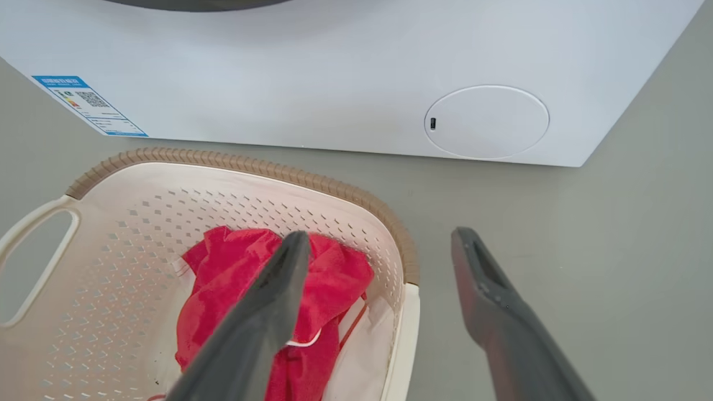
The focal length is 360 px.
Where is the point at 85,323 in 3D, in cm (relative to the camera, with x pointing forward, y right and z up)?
(29.7, -22.5, -10.2)

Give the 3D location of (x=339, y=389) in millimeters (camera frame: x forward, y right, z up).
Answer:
(269, -13, -145)

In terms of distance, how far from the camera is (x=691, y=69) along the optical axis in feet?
1.246

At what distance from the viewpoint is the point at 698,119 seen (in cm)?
35.5

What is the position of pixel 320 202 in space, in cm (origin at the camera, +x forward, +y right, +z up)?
(27.7, -2.8, -0.1)

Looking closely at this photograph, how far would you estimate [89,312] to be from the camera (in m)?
0.300

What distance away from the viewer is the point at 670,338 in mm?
274

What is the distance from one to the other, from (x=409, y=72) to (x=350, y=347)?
0.225m

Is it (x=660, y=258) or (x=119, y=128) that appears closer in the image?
(x=660, y=258)

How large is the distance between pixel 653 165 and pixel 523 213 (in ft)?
0.474

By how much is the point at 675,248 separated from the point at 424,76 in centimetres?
28.4

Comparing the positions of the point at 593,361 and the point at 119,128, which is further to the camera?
the point at 119,128

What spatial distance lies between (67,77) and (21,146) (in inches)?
11.92

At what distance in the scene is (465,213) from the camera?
0.372 metres

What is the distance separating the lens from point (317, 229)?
0.311m

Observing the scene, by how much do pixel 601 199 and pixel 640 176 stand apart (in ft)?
0.162

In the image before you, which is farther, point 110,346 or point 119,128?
point 119,128

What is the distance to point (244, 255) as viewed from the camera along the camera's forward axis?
0.354 metres

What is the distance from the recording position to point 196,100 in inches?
14.21

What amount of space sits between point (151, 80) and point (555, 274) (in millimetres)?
425

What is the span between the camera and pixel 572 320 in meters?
0.300
